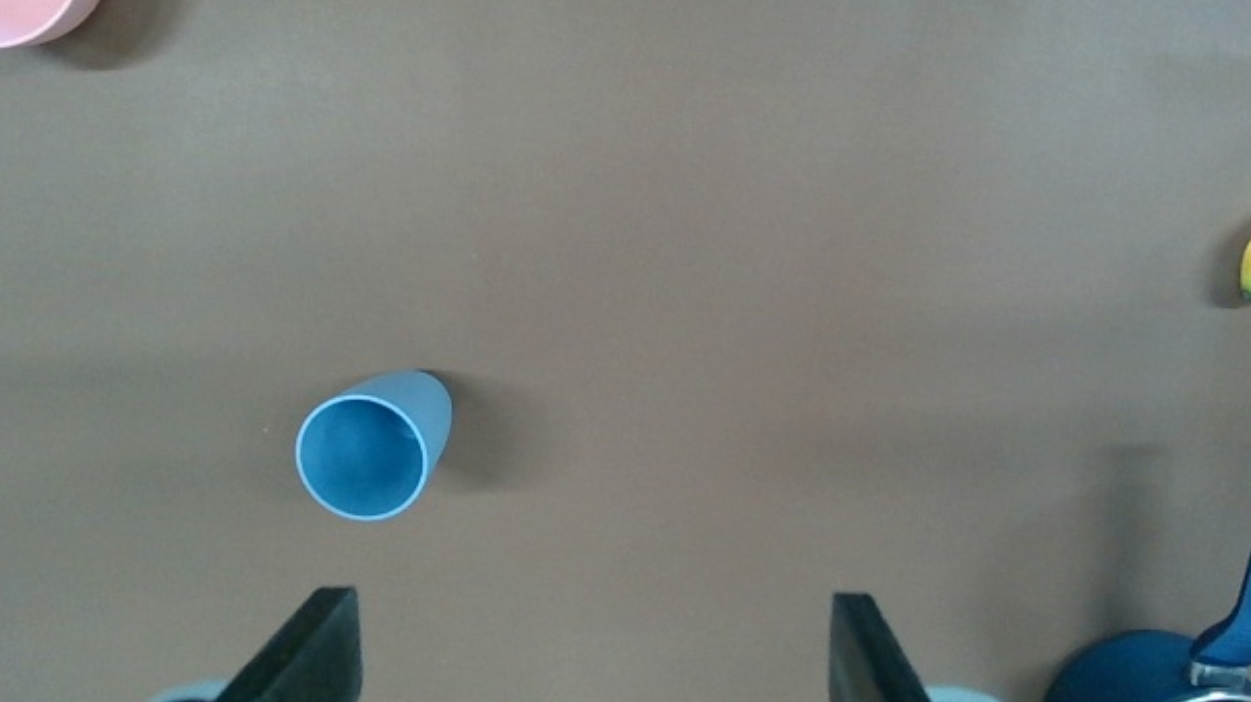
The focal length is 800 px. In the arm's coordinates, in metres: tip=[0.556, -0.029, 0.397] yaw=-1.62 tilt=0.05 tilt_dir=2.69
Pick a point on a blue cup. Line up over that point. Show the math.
Blue cup: at (371, 442)
Going straight down, the gripper lands at: (646, 312)
Gap right in the image ≈ -0.184 m
Gap up in the image ≈ -0.080 m
Image right, in the arm's axes = (cos(yaw), sin(yaw)) = (cos(-1.62), sin(-1.62)) = (-0.049, -0.999)
Image up, in the arm's axes = (-sin(yaw), cos(yaw)) = (0.999, -0.049)
Move = gap right × image right + gap up × image up = -0.184 × (-0.049, -0.999) + (-0.080) × (0.999, -0.049) = (-0.071, 0.188) m
Target = tip + move = (0.556, -0.029) + (-0.071, 0.188) = (0.485, 0.159) m
Length of the move = √((-0.071)² + 0.188²) = 0.201 m
Lined up to begin with (within 0.02 m)? 0.201 ≥ 0.02, so no
